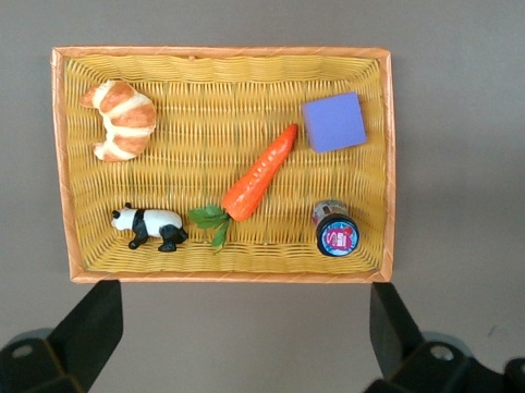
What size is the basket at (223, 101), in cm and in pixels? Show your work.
Actual span: about 39.6 cm
Edges: (58, 164), (393, 164)
Span in pixels = 393 - 58 = 335 px
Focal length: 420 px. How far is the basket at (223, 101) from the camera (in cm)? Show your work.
Distance = focal length * actual span / span in pixels = 420 * 39.6 / 335 = 49.6 cm
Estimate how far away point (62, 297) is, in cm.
57.8
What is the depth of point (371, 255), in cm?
52.7
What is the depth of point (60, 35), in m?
0.541
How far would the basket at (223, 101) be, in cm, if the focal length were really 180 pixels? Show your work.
Distance = focal length * actual span / span in pixels = 180 * 39.6 / 335 = 21.3 cm
